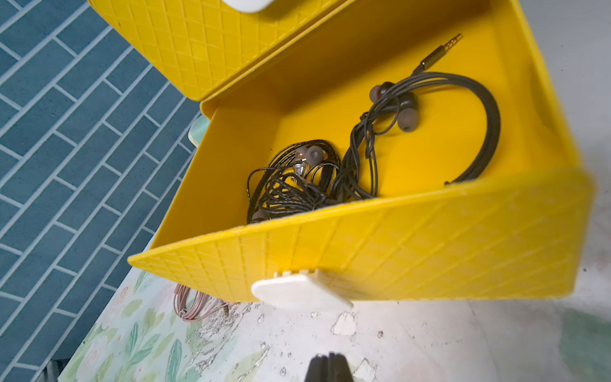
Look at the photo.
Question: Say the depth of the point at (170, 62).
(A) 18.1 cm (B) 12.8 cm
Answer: A

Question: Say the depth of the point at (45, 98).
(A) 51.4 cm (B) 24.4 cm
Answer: A

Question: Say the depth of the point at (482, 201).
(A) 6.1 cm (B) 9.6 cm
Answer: A

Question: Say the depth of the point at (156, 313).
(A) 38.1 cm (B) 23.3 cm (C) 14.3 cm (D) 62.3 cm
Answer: A

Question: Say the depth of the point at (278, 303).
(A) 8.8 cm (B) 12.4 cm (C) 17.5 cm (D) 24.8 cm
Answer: B

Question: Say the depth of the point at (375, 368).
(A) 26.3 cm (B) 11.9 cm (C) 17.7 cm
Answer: C

